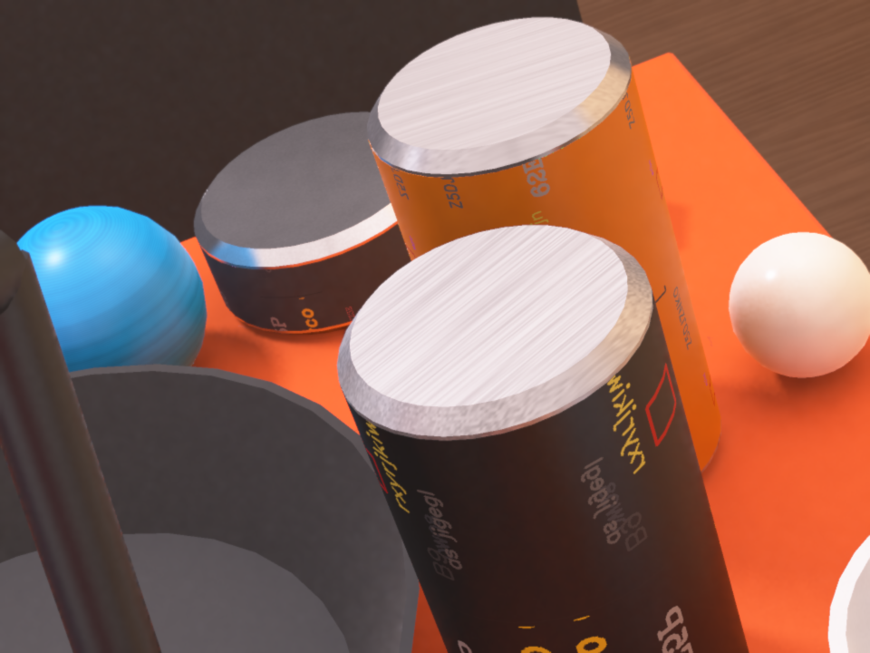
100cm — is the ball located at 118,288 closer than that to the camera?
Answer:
yes
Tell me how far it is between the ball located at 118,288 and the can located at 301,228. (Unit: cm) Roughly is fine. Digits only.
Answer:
7
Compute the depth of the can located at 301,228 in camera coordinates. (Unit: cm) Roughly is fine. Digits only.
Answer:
60
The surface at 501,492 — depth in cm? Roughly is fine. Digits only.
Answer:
37
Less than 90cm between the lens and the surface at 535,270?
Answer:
yes
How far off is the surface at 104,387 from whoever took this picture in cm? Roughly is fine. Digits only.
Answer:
54
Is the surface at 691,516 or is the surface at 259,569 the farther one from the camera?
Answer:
surface at 259,569
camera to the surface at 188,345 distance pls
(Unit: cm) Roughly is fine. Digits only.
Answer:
58
